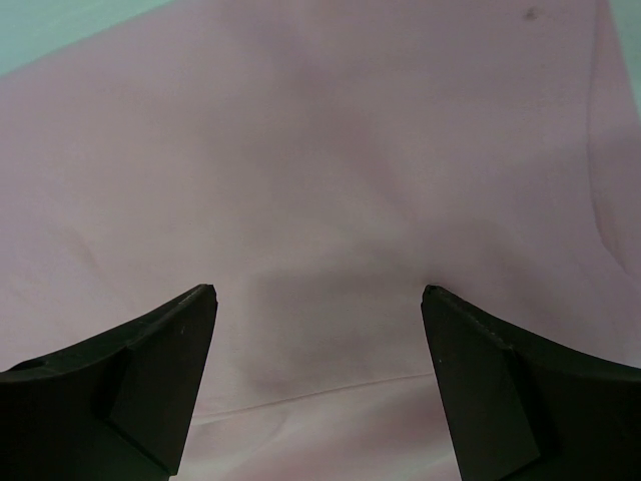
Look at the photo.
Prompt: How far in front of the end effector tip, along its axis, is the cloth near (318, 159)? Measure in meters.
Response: roughly 0.053 m

